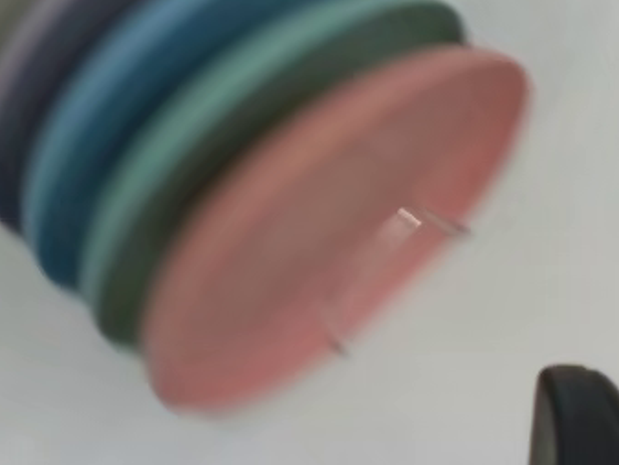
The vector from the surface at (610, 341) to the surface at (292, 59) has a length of 9.3 in.
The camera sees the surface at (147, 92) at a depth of 15.6 in.
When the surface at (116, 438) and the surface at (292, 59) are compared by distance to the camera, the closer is the surface at (292, 59).
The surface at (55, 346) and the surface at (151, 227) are 8.1 in apart.
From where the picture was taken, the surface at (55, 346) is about 22.9 in away.
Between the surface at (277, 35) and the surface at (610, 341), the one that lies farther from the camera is the surface at (610, 341).
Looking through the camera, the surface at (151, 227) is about 15.7 in away.
